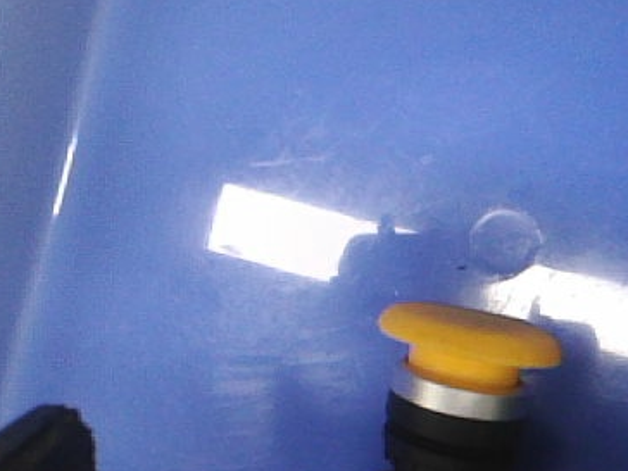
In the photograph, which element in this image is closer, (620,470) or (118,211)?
(620,470)

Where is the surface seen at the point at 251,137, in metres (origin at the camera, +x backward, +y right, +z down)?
(-0.200, -0.015, -0.023)

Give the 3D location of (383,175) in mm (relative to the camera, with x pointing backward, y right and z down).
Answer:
(-195, 16, -14)

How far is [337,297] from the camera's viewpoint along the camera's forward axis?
0.195 m

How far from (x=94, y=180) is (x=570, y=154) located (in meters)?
0.110

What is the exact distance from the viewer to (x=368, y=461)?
0.633ft

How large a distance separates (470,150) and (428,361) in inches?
2.01

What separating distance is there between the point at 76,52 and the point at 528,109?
102 mm

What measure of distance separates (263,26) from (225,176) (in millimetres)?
36

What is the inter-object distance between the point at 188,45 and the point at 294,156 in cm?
3.6

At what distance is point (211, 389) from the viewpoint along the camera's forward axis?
0.652ft

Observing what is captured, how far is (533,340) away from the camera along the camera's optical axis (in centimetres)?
16.2

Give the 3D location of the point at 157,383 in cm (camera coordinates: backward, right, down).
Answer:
(-20.0, -3.6, 3.5)

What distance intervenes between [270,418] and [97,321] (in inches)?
1.83

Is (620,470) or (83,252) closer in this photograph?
(620,470)

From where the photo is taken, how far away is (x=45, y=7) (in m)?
0.186

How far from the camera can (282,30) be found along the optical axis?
200mm

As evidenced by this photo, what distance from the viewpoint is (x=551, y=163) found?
0.189m

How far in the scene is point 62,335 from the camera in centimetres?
20.3

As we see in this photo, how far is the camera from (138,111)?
20.4 cm
